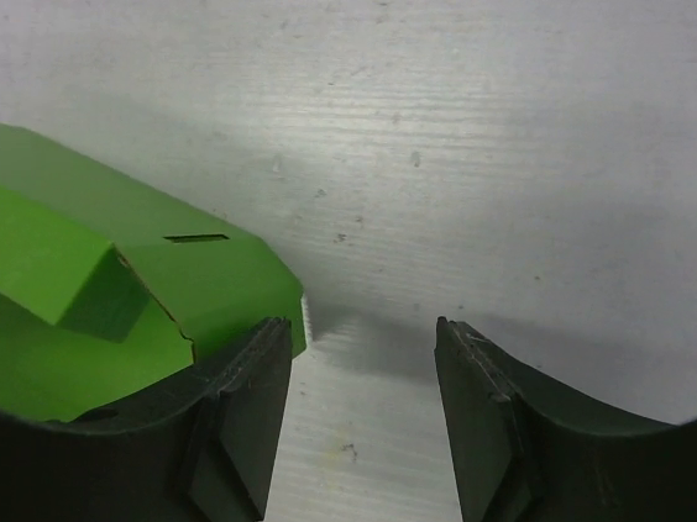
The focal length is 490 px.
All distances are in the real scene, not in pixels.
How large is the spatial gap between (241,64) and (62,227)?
0.096 m

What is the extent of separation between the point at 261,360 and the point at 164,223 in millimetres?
68

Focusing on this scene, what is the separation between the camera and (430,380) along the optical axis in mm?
182

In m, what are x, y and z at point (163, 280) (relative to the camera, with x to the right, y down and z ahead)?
(-0.046, 0.005, 0.122)

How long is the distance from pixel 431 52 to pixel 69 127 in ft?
0.517

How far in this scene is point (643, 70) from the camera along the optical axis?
0.482 ft

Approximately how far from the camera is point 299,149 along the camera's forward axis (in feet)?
0.601

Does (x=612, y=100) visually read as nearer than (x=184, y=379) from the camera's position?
No

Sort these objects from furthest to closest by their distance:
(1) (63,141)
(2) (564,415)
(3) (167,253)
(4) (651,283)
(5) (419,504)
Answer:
(1) (63,141)
(5) (419,504)
(4) (651,283)
(3) (167,253)
(2) (564,415)

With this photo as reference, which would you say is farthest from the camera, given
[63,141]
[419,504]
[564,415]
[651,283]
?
[63,141]

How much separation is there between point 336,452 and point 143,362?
9.1 cm

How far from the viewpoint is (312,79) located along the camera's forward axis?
17.8cm

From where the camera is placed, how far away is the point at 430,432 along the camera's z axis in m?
0.185

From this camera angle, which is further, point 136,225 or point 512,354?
point 512,354

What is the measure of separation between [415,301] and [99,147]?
0.149 m

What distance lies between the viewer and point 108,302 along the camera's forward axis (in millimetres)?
130

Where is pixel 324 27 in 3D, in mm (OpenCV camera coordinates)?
(-9, -85, 174)

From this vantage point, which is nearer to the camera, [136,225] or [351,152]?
[136,225]

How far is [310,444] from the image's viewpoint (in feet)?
0.657

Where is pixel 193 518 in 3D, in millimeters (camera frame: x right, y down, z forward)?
(-24, 41, 78)

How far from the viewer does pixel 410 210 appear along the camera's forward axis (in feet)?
0.573

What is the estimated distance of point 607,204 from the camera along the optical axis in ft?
0.510

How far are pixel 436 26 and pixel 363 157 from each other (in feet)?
0.167
